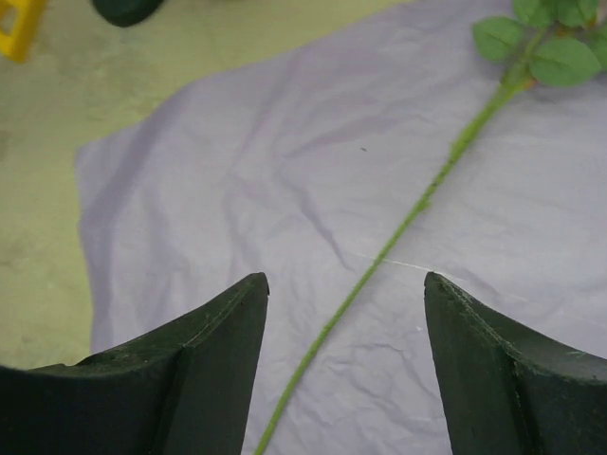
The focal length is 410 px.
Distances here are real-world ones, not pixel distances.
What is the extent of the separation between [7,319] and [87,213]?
15.8 cm

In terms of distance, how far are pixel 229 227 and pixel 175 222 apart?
0.191ft

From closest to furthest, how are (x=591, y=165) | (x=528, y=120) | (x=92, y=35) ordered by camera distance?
(x=591, y=165) → (x=528, y=120) → (x=92, y=35)

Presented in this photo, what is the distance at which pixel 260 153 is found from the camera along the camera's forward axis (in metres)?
0.380

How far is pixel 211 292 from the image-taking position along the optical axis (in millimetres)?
380

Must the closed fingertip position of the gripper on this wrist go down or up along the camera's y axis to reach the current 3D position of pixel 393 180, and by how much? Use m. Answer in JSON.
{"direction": "up", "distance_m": 0.066}

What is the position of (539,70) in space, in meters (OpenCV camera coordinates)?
(0.159, -0.106, 0.263)

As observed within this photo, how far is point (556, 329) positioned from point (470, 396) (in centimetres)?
22.6

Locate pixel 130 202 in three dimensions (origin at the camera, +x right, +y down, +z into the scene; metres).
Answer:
(-0.171, -0.025, 0.430)

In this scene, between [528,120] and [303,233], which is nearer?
[528,120]

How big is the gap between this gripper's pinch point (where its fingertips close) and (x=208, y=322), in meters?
0.061

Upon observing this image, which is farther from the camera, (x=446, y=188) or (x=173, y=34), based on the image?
(x=173, y=34)

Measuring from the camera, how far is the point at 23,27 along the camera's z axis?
52.5 cm

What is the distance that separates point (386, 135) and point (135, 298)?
28.0 cm

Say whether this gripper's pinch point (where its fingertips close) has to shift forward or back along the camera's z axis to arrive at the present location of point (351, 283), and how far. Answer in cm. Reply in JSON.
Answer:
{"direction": "forward", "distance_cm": 18.2}

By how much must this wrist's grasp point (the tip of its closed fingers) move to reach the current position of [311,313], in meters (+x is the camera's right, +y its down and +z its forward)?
(-0.007, 0.042, 0.192)

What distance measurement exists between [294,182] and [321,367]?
157 millimetres

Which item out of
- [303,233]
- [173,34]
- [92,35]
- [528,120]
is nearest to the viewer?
[528,120]

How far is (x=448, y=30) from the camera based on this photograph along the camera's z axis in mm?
325

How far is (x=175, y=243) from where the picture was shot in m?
0.401

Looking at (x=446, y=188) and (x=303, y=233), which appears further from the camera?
(x=303, y=233)

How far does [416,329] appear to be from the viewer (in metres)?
0.302

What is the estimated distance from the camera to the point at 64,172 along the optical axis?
0.482 meters

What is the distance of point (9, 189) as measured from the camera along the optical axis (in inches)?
20.31

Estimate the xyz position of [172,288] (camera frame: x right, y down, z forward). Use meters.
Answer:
(-0.120, 0.057, 0.395)

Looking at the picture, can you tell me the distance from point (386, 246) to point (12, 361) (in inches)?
16.97

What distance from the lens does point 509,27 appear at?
269 millimetres
